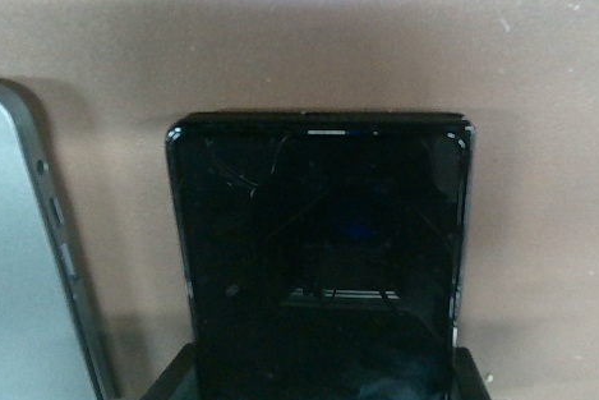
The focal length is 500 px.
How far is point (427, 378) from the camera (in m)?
0.128
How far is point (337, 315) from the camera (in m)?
0.122
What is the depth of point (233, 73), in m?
0.117
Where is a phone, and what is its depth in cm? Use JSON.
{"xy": [322, 221], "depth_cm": 11.4}
